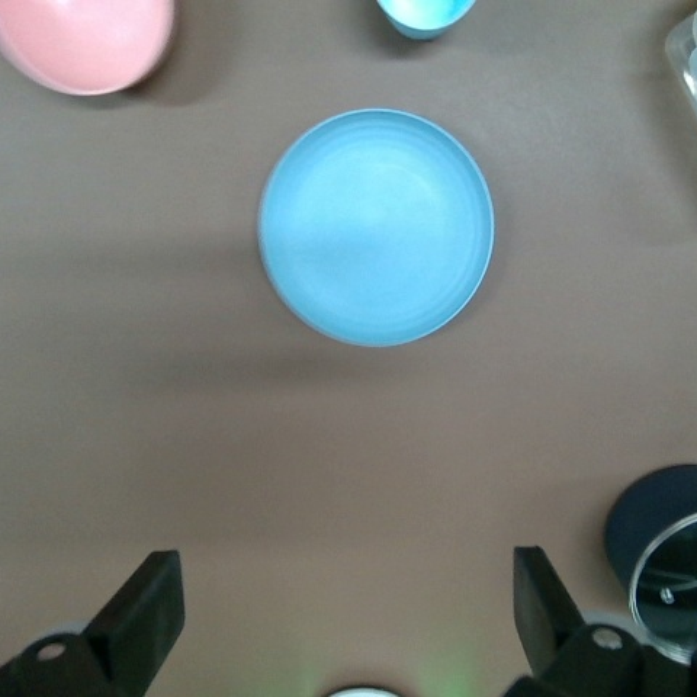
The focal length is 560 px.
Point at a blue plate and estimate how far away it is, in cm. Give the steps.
Pixel: (378, 209)
Edges: (376, 109), (376, 344)
Span in the image = 344 − 109 = 235 px
True span ≈ 20.5 cm
Depth = focal length × true span / span in the image = 560 × 20.5 / 235 = 48.9 cm
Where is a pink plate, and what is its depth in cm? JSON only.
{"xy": [79, 47], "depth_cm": 45.7}
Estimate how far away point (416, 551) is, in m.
0.601
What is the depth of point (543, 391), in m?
0.545
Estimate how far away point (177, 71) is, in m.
0.468
